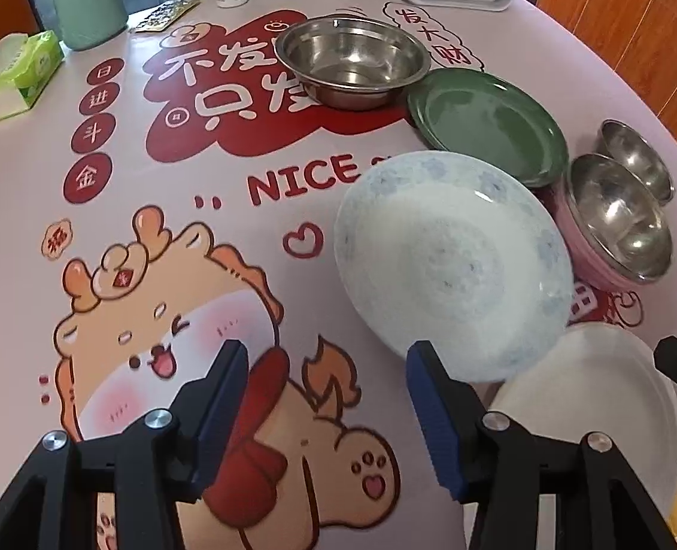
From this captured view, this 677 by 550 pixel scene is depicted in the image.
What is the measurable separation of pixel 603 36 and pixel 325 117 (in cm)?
204.6

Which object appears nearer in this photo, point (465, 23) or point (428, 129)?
point (428, 129)

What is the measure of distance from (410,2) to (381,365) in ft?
1.88

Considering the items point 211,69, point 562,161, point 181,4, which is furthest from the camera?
point 181,4

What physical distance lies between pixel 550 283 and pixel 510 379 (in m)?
0.08

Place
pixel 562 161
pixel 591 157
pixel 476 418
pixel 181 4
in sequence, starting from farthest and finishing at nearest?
pixel 181 4 → pixel 562 161 → pixel 591 157 → pixel 476 418

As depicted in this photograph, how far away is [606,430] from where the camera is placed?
0.21 meters

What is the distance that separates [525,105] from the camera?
34.4 cm

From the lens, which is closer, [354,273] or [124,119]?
[354,273]

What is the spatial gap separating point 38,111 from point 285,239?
0.40m

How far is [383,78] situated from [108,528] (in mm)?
468

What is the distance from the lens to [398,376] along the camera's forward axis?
0.23 meters

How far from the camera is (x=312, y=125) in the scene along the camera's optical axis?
1.048ft

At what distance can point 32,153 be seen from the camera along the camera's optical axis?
28.9 cm

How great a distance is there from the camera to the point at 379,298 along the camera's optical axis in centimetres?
24.4

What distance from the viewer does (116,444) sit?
6.8 centimetres

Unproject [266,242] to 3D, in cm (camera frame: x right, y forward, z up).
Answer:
(-5.2, 26.2, 2.3)

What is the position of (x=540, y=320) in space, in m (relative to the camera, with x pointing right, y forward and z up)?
(0.144, 0.233, -0.034)

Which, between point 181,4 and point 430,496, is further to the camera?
point 181,4

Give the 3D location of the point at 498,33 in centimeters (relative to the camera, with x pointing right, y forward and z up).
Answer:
(26.6, 46.3, 38.8)

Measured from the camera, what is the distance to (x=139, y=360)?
21.6 cm

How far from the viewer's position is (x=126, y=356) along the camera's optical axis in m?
0.22

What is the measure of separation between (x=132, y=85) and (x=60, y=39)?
0.27 meters
